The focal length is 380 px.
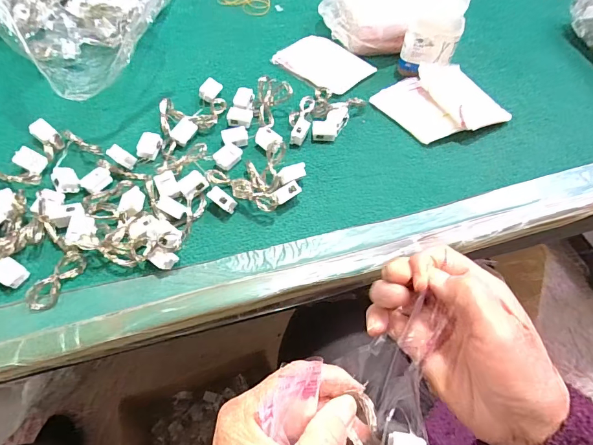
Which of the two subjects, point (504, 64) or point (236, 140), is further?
point (504, 64)

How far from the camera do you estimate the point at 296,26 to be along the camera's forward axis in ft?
1.86

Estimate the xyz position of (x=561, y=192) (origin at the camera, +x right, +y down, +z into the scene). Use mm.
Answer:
(283, -32, 403)

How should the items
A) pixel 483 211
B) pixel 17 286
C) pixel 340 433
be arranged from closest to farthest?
pixel 340 433, pixel 17 286, pixel 483 211

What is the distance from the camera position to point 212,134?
43.8cm

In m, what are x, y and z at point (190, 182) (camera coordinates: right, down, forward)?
(-0.107, -0.041, 0.383)

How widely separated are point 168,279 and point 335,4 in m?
0.43

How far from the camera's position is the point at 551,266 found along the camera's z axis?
1008mm

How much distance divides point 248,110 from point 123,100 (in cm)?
16.0

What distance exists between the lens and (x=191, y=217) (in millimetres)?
371

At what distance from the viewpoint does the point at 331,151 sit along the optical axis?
16.89 inches

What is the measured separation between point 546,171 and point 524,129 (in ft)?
0.20

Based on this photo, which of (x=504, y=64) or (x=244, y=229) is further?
(x=504, y=64)

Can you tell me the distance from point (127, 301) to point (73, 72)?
30.9 centimetres

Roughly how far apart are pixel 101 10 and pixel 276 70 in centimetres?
25.5

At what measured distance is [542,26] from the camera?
0.57 m

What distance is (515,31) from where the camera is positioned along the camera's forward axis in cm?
56.5

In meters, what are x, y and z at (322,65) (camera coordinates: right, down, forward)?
(0.035, -0.209, 0.501)

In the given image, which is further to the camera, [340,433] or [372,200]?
[372,200]

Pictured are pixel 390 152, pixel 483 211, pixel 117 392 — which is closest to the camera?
pixel 483 211

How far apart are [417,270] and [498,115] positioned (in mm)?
307

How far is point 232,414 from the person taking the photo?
0.643 ft

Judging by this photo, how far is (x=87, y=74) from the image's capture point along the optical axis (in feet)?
1.52
